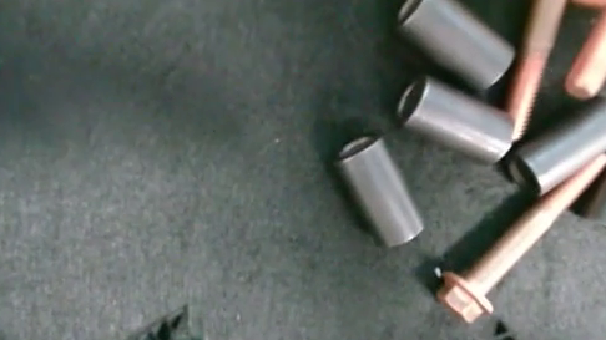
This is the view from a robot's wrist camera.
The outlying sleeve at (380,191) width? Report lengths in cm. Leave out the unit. 1.6
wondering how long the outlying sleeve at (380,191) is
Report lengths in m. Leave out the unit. 0.036
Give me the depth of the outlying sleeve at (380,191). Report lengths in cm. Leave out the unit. 17.5
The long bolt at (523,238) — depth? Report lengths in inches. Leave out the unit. 7.4
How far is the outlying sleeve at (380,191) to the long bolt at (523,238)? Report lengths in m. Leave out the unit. 0.053
